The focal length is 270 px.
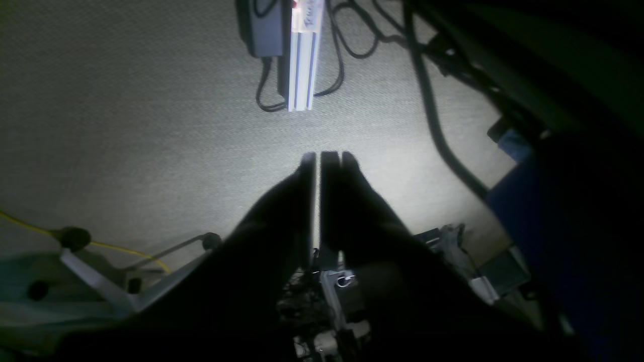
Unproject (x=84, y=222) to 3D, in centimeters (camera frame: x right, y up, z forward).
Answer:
(-71.3, -11.3, 79.4)

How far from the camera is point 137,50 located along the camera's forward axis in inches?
20.14

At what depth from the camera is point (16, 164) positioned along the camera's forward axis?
0.614m

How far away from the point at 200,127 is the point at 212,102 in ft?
0.248

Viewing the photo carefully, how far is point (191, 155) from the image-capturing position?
714mm

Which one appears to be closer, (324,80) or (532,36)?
(532,36)

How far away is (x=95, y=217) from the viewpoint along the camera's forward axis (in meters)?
0.792

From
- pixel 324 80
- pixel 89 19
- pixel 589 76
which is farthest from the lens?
pixel 324 80

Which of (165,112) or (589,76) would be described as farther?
(165,112)

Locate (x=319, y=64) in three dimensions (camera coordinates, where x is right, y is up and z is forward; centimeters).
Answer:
(-1.9, 27.1, 61.9)

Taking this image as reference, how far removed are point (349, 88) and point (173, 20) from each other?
0.392m

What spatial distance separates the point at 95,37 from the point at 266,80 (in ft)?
1.019

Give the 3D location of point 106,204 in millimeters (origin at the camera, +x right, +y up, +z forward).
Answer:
(-624, -59, 767)

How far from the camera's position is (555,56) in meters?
0.111

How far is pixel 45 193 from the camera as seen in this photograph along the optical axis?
69.1cm

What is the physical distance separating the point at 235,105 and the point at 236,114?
0.024 metres

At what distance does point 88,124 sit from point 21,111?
0.110 metres

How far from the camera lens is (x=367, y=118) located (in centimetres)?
77.2

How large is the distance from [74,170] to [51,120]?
0.478ft

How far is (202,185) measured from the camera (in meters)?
0.804

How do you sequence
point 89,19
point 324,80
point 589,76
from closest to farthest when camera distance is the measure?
point 589,76 < point 89,19 < point 324,80

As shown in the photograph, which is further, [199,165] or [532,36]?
[199,165]

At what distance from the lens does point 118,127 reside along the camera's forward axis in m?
0.612
